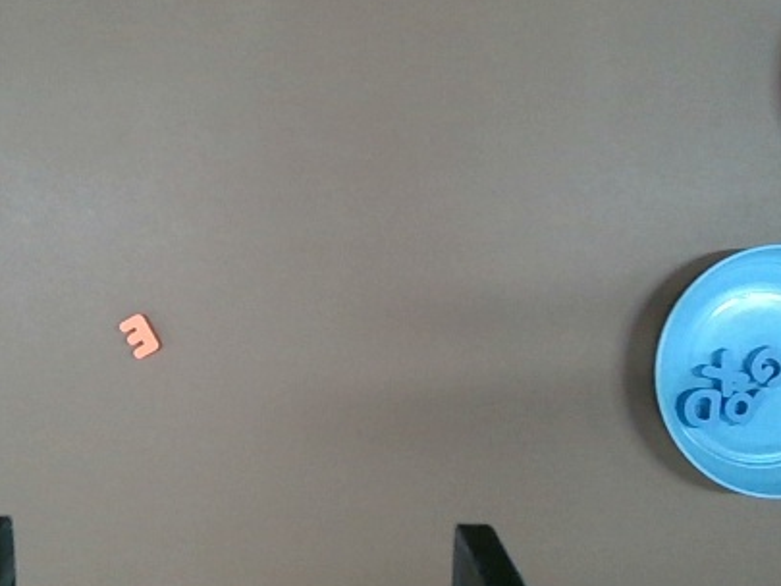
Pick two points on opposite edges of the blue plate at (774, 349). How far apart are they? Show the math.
Actual size ~ 19.9 cm
Edge pixels: (774, 245), (774, 496)
Size in the image = 496 - 245 = 251 px
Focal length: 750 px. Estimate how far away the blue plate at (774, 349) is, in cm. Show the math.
Distance from the camera = focal length * actual size / size in the image = 750 * 19.9 / 251 = 59.5 cm
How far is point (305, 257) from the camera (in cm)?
59.5
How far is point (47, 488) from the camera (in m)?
0.59
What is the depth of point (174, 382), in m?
0.59
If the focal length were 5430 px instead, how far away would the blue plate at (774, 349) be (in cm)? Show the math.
Distance from the camera = focal length * actual size / size in the image = 5430 * 19.9 / 251 = 430.5 cm
